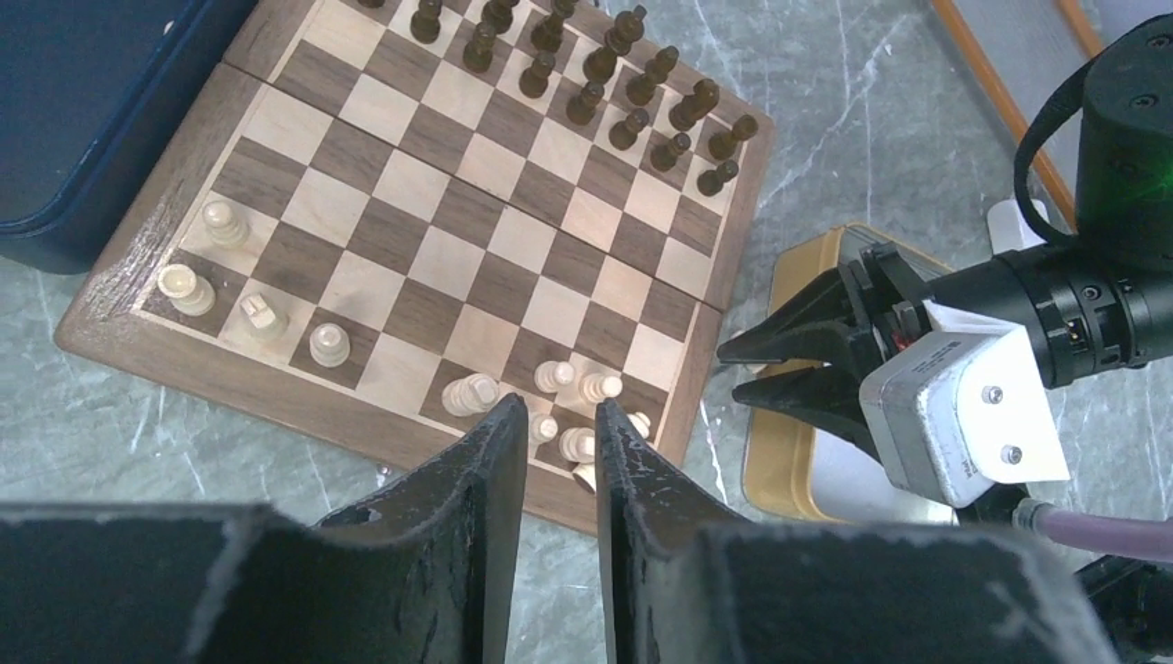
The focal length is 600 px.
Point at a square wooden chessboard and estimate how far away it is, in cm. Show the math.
Pixel: (490, 241)
Opposite edges: (181, 126), (720, 316)
Apparent span = √((720 - 181)² + (316 - 126)²) = 572 px
Actual span ≈ 28.7 cm
Depth = focal length × actual span / apparent span = 600 × 28.7 / 572 = 30.1 cm
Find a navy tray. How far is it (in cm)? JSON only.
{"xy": [104, 72], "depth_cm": 22.8}
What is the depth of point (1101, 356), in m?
0.224
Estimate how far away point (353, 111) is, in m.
0.293
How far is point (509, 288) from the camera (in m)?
0.309
